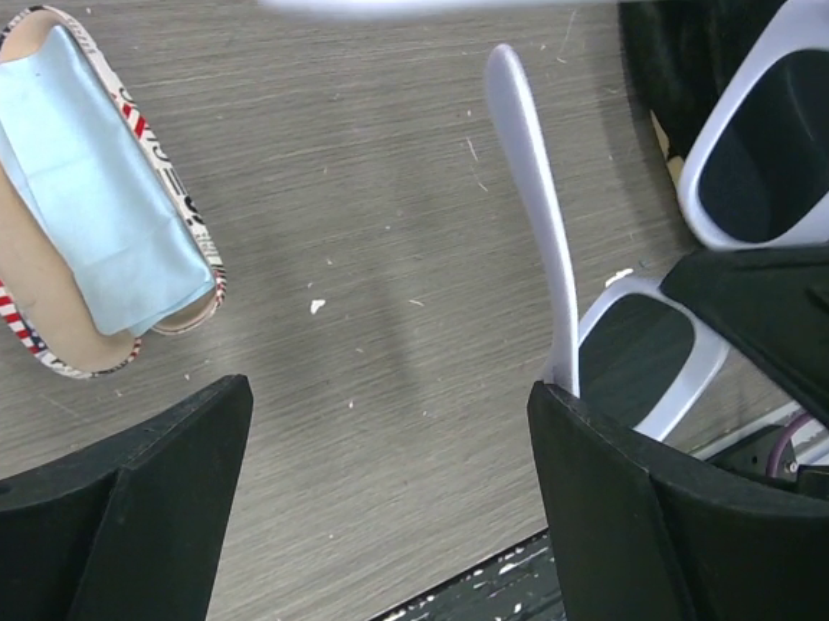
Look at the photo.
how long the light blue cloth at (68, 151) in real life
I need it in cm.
14.0 cm
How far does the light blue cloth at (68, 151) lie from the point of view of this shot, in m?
0.272 m
